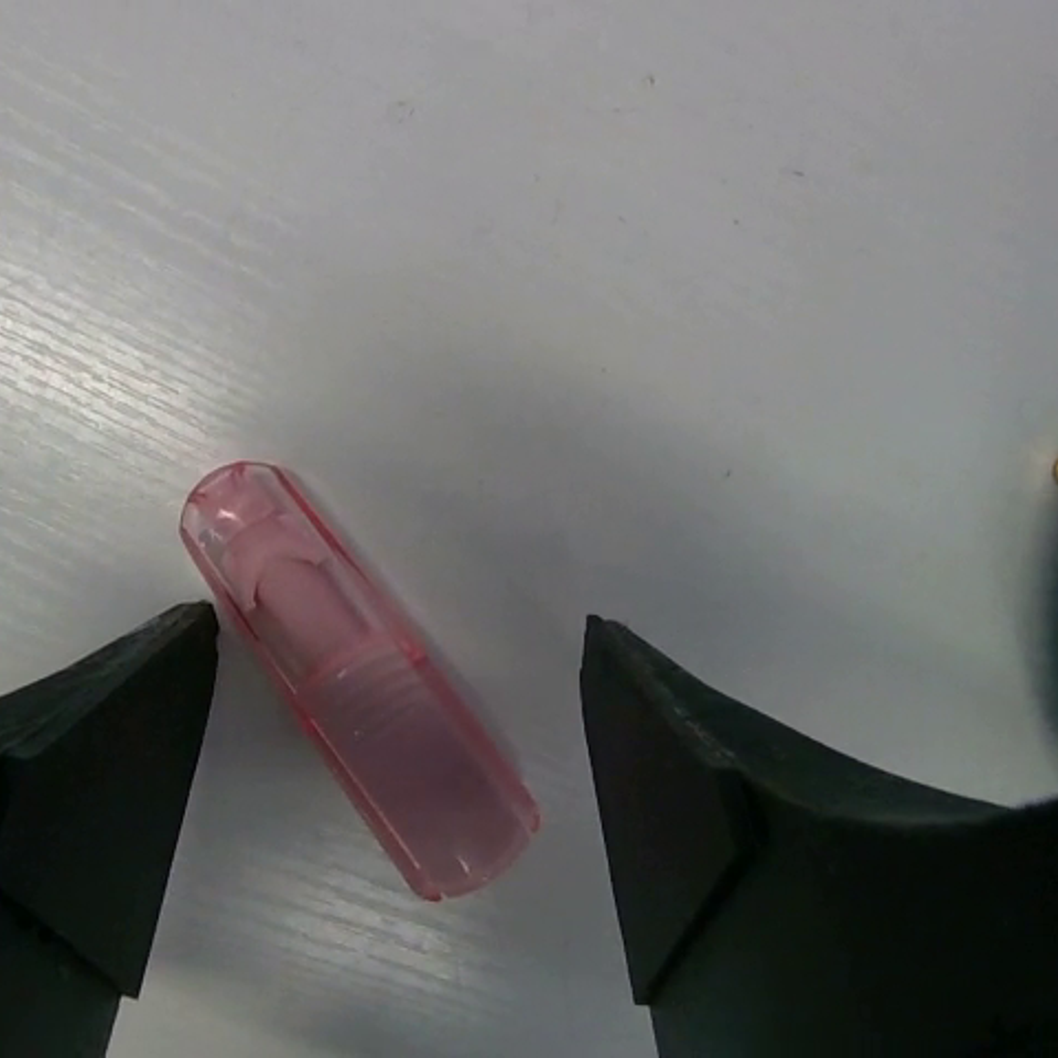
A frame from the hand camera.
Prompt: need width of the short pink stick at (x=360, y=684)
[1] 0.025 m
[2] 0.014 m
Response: [1] 0.025 m

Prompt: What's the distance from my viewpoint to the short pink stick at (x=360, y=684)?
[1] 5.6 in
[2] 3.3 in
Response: [1] 5.6 in

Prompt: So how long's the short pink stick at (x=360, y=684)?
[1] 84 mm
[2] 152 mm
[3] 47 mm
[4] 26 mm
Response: [1] 84 mm

